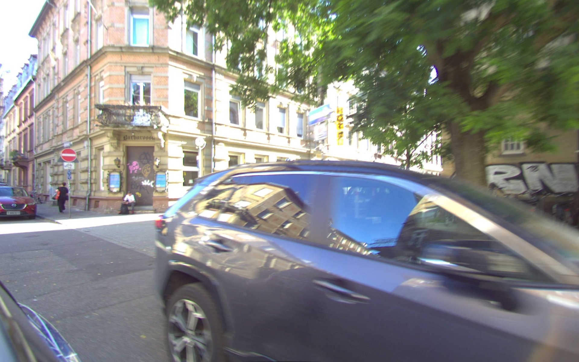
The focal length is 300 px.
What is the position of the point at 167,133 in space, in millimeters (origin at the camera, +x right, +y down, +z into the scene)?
(-6178, -2381, 15817)

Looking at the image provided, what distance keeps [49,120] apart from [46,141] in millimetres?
1810

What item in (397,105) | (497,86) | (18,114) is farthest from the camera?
(18,114)

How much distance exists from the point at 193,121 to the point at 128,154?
380cm

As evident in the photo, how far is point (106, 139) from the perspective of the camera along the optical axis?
51.6ft

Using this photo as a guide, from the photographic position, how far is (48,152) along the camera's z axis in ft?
79.6

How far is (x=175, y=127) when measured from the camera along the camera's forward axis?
52.6ft

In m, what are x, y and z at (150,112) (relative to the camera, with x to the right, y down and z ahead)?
(-6.64, -3.23, 14.78)

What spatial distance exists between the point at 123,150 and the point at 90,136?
10.2ft

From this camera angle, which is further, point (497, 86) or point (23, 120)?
point (23, 120)

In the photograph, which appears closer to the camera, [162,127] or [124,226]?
[124,226]

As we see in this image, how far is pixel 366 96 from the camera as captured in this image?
398 cm

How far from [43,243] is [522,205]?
9.33 metres

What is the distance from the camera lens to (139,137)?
51.4ft

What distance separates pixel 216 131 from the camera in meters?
17.8

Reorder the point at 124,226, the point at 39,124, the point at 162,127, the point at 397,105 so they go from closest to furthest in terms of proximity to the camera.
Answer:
the point at 397,105, the point at 124,226, the point at 162,127, the point at 39,124

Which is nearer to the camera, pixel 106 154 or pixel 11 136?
pixel 106 154

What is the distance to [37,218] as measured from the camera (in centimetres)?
1397

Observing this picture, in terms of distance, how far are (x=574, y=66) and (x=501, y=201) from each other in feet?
8.02

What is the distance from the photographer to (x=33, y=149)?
92.5 feet

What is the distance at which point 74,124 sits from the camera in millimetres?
19539

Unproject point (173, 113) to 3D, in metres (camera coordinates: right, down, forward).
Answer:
(-5.96, -3.42, 16.03)

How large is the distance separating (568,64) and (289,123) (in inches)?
788
